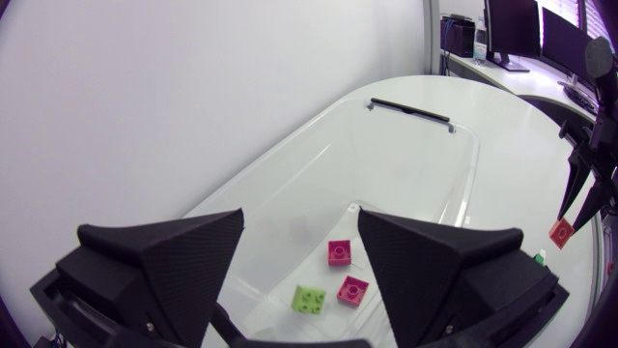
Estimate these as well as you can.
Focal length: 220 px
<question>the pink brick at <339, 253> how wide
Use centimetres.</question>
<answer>3.4</answer>
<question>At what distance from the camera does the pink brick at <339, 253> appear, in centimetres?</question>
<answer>28.7</answer>
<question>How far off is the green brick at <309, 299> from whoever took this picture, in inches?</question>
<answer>9.1</answer>
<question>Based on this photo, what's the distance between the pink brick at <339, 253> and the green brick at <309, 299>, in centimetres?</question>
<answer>8.1</answer>
